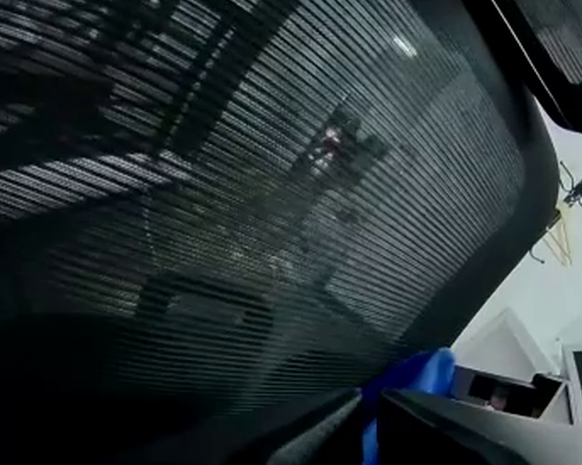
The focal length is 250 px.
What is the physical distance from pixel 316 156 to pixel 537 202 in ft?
0.866

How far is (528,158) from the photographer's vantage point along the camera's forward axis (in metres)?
0.181

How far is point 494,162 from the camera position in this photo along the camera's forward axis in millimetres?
173

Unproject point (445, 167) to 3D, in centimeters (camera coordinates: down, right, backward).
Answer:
(-5.1, 10.9, -16.3)

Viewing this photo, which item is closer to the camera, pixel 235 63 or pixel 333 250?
pixel 235 63

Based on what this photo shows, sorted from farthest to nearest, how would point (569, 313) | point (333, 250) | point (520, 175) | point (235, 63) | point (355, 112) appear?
point (569, 313)
point (520, 175)
point (333, 250)
point (355, 112)
point (235, 63)

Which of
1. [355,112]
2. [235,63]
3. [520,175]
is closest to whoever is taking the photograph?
[235,63]

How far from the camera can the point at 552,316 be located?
0.953m

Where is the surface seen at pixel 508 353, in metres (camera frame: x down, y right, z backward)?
(0.628, 1.099, -0.914)

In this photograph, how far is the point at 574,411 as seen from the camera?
73mm

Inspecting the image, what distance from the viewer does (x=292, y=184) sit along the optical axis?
13.7 centimetres

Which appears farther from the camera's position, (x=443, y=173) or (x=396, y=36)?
(x=443, y=173)

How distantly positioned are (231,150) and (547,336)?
1.924 m

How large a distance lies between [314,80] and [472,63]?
0.393 feet

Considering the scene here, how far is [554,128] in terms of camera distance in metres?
0.808

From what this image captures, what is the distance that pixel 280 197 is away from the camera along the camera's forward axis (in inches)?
5.40

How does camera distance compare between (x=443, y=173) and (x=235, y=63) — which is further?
(x=443, y=173)

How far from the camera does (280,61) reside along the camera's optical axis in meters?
0.113

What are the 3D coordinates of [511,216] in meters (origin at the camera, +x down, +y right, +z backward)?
(-0.024, 0.223, -0.201)

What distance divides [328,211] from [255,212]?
0.042 m

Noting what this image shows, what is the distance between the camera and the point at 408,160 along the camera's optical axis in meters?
0.153

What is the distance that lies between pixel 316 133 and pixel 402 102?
0.059 meters
